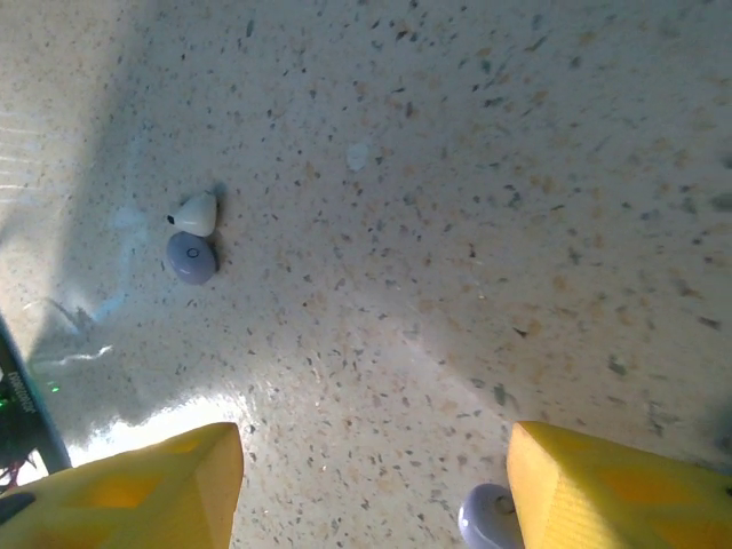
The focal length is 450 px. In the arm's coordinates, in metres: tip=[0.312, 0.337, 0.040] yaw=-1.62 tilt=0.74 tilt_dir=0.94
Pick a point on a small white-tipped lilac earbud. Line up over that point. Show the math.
Small white-tipped lilac earbud: at (192, 246)
Where the gripper would land: (440, 405)
Error right in the picture ≈ -0.095 m
Error up in the picture ≈ 0.042 m
Picture right, in the arm's axes = (cos(yaw), sin(yaw)) = (cos(-1.62), sin(-1.62)) = (-0.049, -0.999)
Picture up, in the arm's axes = (-sin(yaw), cos(yaw)) = (0.999, -0.049)
Move = error right · picture right + error up · picture up = -0.095 · (-0.049, -0.999) + 0.042 · (0.999, -0.049) = (0.047, 0.093) m
Goal = tip + move = (0.312, 0.337) + (0.047, 0.093) = (0.359, 0.430) m
Distance to move = √(0.047² + 0.093²) = 0.104 m
Lined up before moving (within 0.02 m)? 0.104 ≥ 0.02, so no
